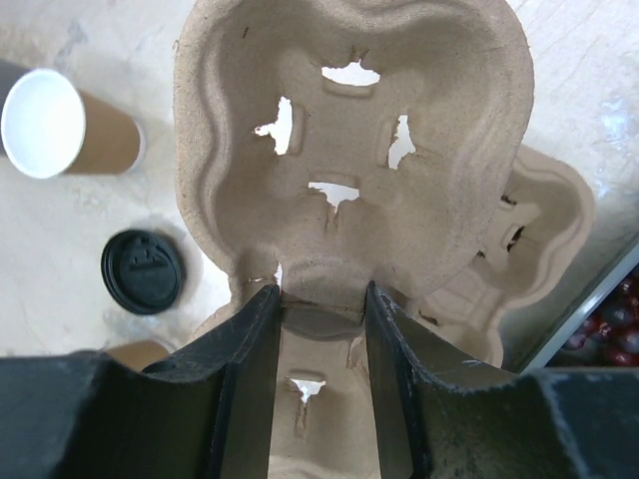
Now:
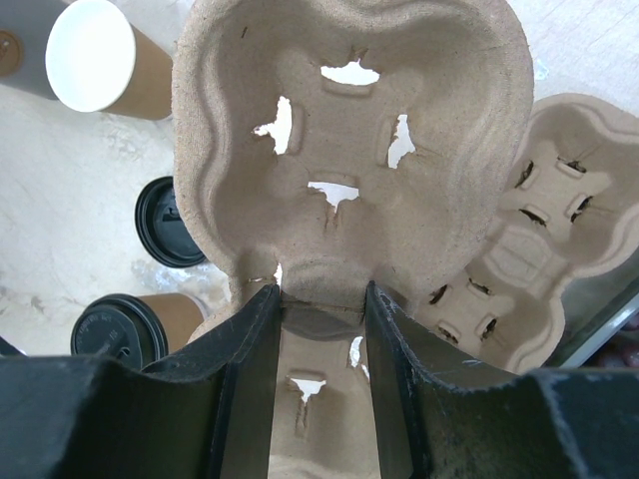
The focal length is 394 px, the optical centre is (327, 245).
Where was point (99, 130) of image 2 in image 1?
[63, 185]
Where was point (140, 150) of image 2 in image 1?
[103, 203]
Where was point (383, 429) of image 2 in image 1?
on the gripper
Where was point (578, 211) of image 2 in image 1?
[512, 241]
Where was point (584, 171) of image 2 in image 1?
[515, 203]
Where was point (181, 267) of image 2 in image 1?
[150, 314]
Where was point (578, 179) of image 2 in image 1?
[510, 211]
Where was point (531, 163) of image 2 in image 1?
hidden
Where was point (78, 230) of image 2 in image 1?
[49, 283]
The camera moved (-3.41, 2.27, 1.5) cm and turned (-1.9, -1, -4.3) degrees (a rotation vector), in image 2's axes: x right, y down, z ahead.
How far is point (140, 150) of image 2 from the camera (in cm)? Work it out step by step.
Same point in image 1: (103, 203)
Lens distortion: small
With the camera's turn undone = (103, 203) rotated by (1.9, 1, 4.3) degrees = (115, 174)
Parallax in x = 115 - 140 = -25 px
Pixels from centre = 115 - 327 = -212 px
Depth = (focal length · move right - pixels from centre · move ahead) / parallax = (394 · (-3.41) - (-212) · 1.5) / (-25) = (-1343.54 - (-318)) / (-25) = -1025.54 / (-25) = 41.0 cm
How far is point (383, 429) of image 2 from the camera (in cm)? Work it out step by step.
Same point in image 1: it moves with the camera, so can't triangulate
Estimated depth ≈ 9.9 cm
